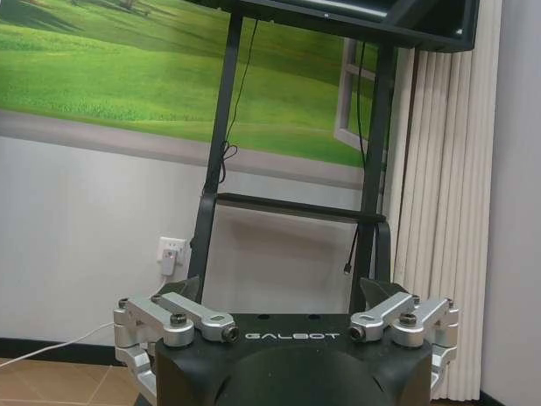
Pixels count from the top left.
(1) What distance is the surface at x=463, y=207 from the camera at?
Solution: 117.1 centimeters
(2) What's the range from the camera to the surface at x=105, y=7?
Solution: 113.7 centimeters
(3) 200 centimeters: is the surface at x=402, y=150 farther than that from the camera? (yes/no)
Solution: no
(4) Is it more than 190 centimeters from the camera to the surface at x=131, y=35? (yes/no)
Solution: no
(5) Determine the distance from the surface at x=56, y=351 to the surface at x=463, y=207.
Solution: 140.8 centimeters
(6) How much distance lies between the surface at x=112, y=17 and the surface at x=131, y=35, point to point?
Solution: 8.4 centimeters
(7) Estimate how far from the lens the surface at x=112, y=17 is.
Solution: 113.9 centimeters
